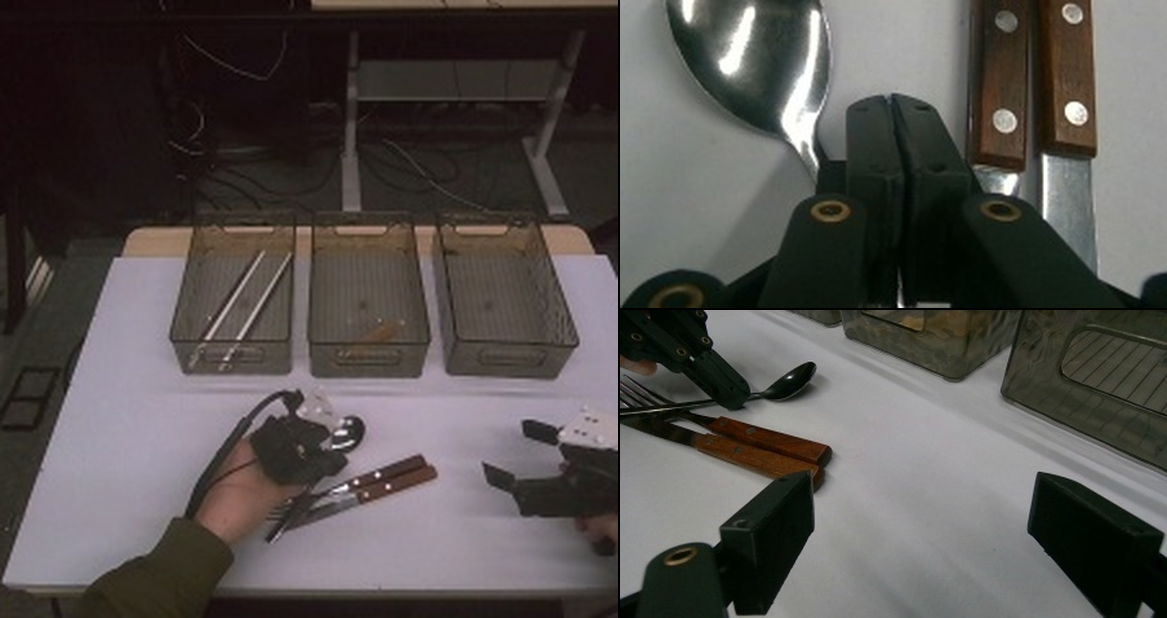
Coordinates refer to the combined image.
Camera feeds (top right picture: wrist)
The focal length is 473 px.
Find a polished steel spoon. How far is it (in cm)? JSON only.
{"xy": [751, 39], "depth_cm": 9.5}
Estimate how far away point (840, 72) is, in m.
0.121
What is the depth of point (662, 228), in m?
0.104
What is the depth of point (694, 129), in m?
0.112
